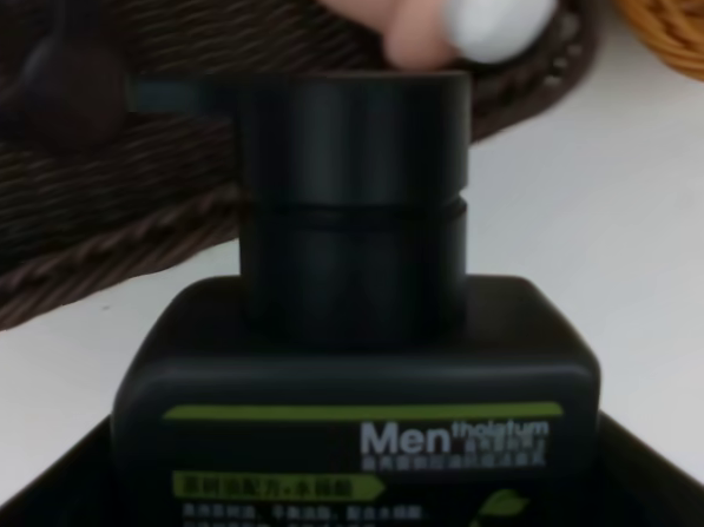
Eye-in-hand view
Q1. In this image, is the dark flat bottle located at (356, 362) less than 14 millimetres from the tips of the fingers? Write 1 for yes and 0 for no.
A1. 0

